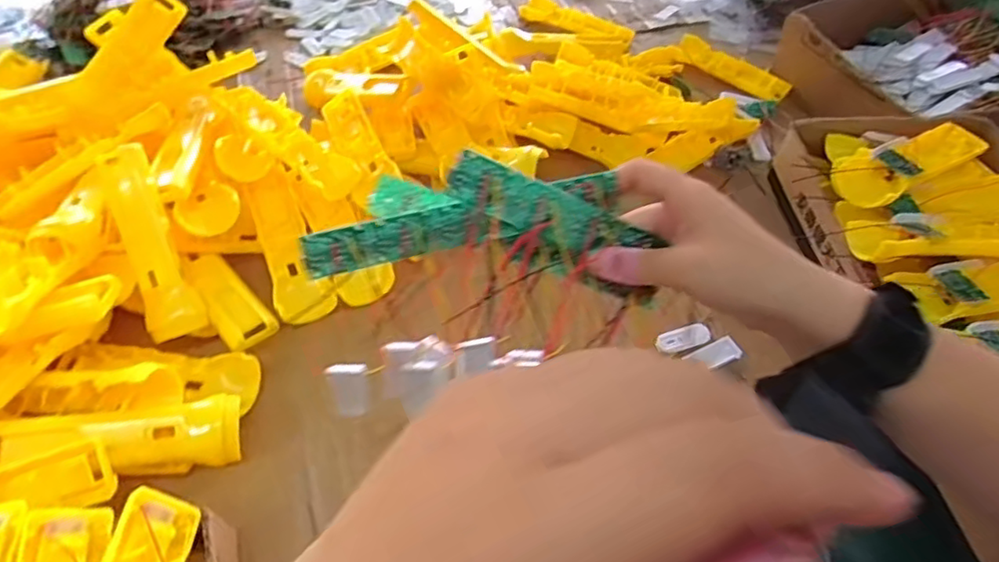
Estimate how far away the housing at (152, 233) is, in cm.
51.4
